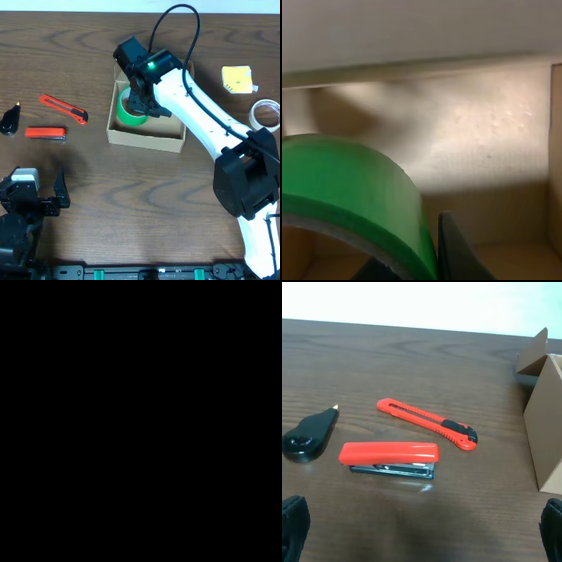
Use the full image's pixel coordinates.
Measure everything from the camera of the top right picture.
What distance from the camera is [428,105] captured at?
6.71 inches

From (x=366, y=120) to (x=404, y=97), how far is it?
3.0cm

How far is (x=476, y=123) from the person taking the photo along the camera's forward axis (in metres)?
0.173

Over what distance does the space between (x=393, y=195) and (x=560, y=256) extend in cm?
14.9

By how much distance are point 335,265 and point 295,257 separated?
0.028m

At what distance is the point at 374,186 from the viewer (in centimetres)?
7.8

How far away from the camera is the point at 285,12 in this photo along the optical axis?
0.077 meters

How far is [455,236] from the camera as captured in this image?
7.1cm

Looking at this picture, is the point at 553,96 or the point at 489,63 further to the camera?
the point at 553,96

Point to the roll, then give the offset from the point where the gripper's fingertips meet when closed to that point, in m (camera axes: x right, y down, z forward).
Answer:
[315,183], offset (-0.029, -0.024, -0.031)

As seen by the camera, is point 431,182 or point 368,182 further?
point 431,182

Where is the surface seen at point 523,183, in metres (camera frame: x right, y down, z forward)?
(0.074, 0.031, 0.181)

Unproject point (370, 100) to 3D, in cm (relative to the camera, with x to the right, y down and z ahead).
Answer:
(-3.4, -2.6, 17.0)

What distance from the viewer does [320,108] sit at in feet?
0.564

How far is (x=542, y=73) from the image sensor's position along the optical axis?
0.163 metres

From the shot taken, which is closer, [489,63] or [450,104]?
[489,63]

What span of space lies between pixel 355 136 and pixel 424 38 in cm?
11.7

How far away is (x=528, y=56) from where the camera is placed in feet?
0.240
